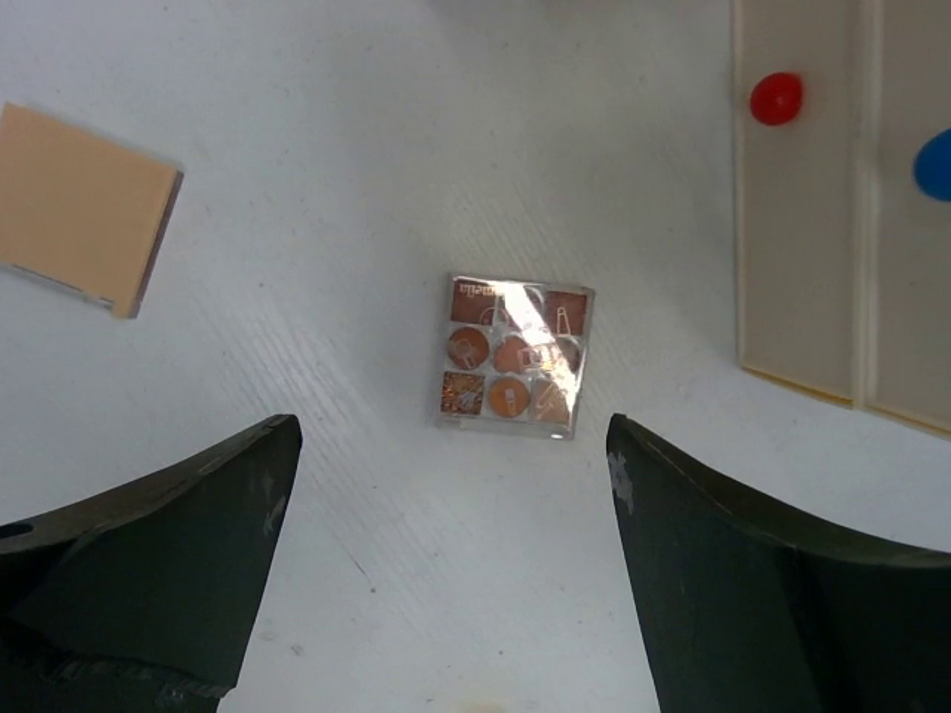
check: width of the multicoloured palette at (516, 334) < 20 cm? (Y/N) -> Y
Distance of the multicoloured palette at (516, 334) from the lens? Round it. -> Around 26 cm.
